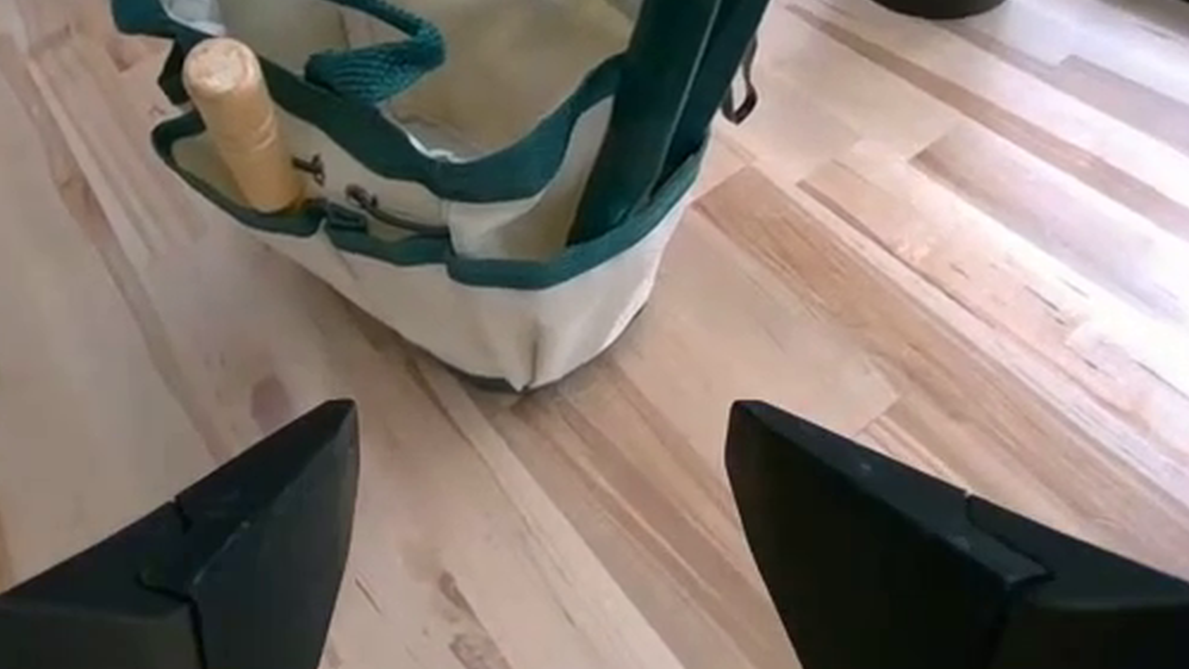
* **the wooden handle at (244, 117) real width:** 19mm
